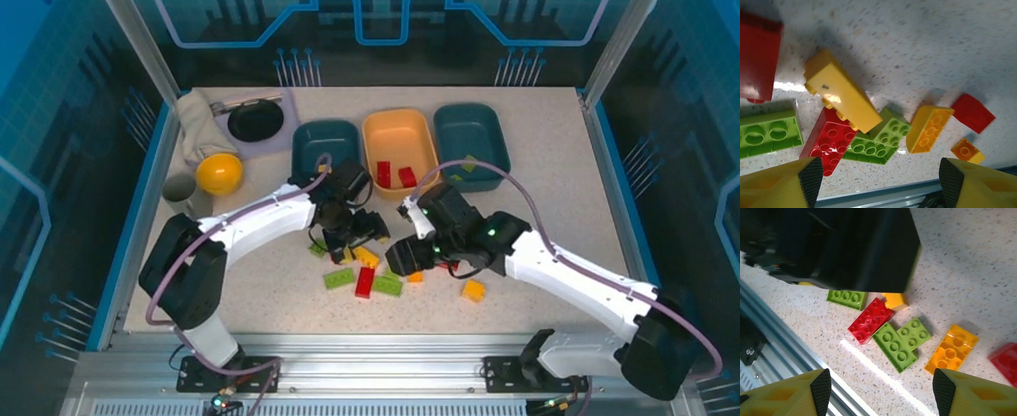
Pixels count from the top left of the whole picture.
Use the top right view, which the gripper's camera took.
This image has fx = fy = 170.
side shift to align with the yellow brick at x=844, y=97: 2.5 cm to the left.
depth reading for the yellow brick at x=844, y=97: 11.3 cm.
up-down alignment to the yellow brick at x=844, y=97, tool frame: 2.5 cm up.
